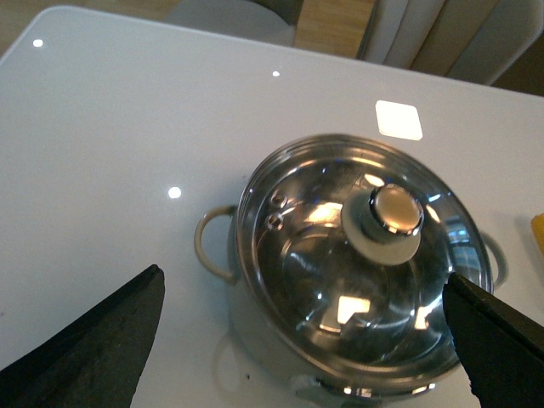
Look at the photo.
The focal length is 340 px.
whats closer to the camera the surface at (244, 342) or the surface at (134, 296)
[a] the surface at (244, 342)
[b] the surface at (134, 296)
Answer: b
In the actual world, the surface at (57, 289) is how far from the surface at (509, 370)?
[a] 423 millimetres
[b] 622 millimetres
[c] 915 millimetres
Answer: a
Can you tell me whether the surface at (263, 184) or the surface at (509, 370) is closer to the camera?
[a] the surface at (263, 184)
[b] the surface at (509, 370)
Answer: b
